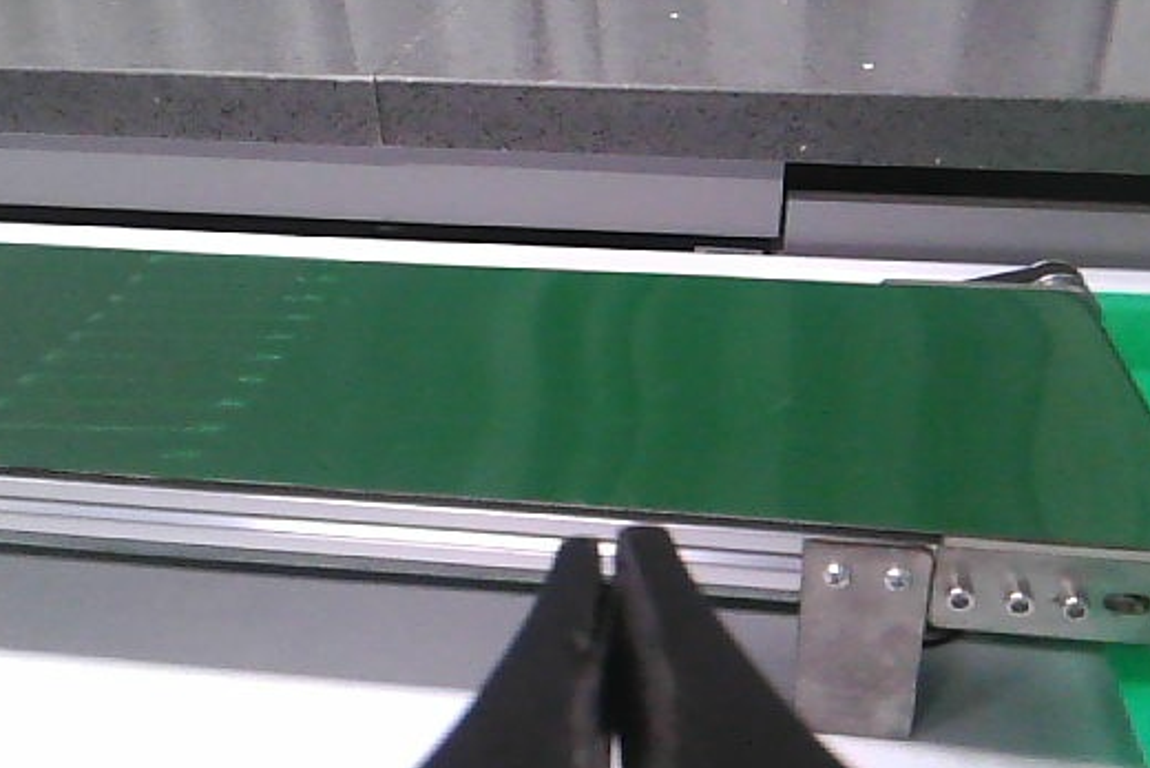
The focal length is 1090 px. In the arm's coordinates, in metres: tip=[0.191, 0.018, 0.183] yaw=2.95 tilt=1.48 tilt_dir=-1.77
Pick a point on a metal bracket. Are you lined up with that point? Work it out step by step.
Metal bracket: pixel (863, 587)
Where the gripper would land, going straight down: below the image
Offset right in the image ≈ 0.068 m
Offset up in the image ≈ 0.144 m
Image right, in the arm's axes = (cos(yaw), sin(yaw)) = (cos(2.95), sin(2.95)) = (-0.982, 0.190)
Image up, in the arm's axes = (-sin(yaw), cos(yaw)) = (-0.190, -0.982)
Move = offset right · image right + offset up · image up = 0.068 · (-0.982, 0.190) + 0.144 · (-0.190, -0.982) = (-0.094, -0.128) m
New position = tip + move = (0.191, 0.018) + (-0.094, -0.128) = (0.097, -0.110) m
Length of the move = √((-0.094)² + (-0.128)²) = 0.159 m
Lined up (within 0.02 m)? 0.159 ≥ 0.02, so no
